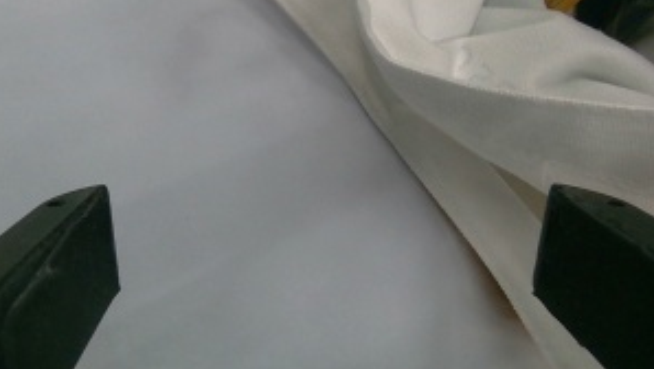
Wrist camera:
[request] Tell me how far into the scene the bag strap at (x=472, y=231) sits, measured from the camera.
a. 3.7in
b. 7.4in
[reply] b.
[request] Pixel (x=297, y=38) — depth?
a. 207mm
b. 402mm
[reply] a.
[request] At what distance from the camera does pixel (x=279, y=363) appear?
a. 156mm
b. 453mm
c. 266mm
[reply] a.
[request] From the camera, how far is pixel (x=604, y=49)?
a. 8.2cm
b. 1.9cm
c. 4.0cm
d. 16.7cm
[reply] d.
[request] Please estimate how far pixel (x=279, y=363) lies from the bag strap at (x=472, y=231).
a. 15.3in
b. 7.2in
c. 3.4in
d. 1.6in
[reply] c.
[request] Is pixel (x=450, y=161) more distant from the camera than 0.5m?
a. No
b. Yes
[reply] a.
